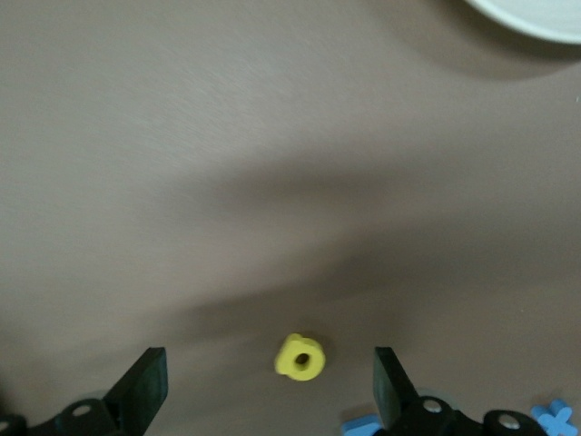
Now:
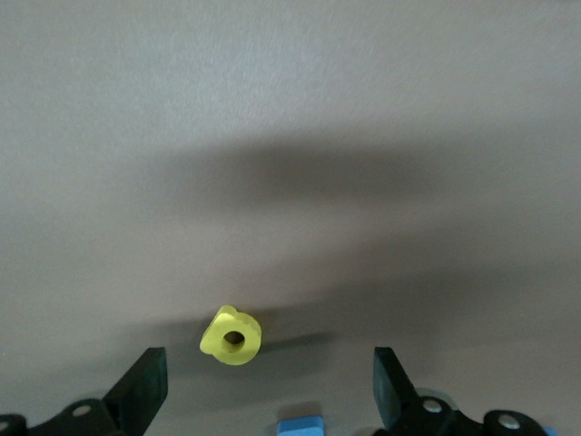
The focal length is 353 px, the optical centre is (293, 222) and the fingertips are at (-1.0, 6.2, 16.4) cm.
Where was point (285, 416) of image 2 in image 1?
[349, 417]
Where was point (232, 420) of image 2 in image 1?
[306, 426]
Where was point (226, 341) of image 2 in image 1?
[297, 362]
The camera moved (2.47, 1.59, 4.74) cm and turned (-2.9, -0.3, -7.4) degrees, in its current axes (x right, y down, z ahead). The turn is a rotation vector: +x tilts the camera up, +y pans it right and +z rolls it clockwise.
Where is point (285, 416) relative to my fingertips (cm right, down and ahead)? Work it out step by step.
Match in image 1: (349, 417)
Lens distortion: small
Without the rotation = (349, 417) rotated by (2.9, 0.3, 7.4) degrees = (326, 400)
Disparity in x = 326 - 285 = 41 px
Pixels from centre = 326 - 293 = 33 px
Depth = (focal length · move right - pixels from centre · move ahead) / disparity = (353 · 2.47 - 33 · 4.74) / 41 = (871.91 - 156.42) / 41 = 715.49 / 41 = 17.5 cm
Right of the camera = (x - centre x) · depth / focal length = (285 - 293) · 17.5 / 353 = -0.4 cm
Down from the camera = (y - centre y) · depth / focal length = (416 - 222) · 17.5 / 353 = 9.6 cm
From the fingertips = (right, down, depth) - fingertips = (-0.4, 9.6, 17.5) - (-1.0, 6.2, 16.4) = (0.6, 3.4, 1.1) cm
Between the fingers? no
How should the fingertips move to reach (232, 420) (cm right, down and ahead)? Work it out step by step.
Match in image 1: (306, 426)
Lens distortion: small
Without the rotation = (306, 426) rotated by (2.9, 0.3, 7.4) degrees = (283, 403)
Disparity in x = 283 - 232 = 51 px
Pixels from centre = 283 - 293 = -10 px
Depth = (focal length · move right - pixels from centre · move ahead) / disparity = (353 · 2.47 - (-10) · 4.74) / 51 = (871.91 - (-47.4)) / 51 = 919.31 / 51 = 18.0 cm
Right of the camera = (x - centre x) · depth / focal length = (232 - 293) · 18.0 / 353 = -3.1 cm
Down from the camera = (y - centre y) · depth / focal length = (420 - 222) · 18.0 / 353 = 10.1 cm
From the fingertips = (right, down, depth) - fingertips = (-3.1, 10.1, 18.0) - (-1.0, 6.2, 16.4) = (-2.1, 3.9, 1.6) cm
Between the fingers? no
